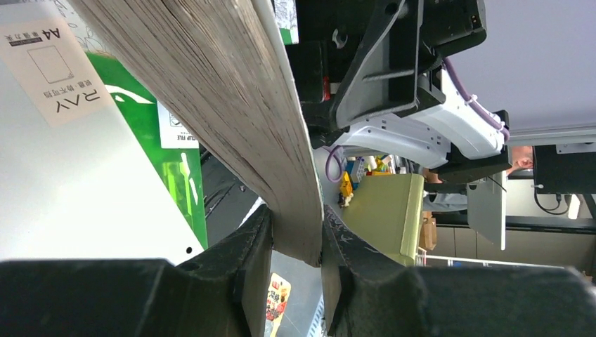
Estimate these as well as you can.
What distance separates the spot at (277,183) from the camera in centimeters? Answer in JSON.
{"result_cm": 11.4}

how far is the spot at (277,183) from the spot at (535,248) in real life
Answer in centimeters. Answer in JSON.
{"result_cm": 513.0}

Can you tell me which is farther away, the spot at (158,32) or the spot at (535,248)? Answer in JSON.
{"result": "spot at (535,248)"}

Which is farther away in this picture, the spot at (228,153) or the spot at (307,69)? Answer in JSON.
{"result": "spot at (307,69)"}

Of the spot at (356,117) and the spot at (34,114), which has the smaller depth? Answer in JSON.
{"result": "spot at (356,117)"}

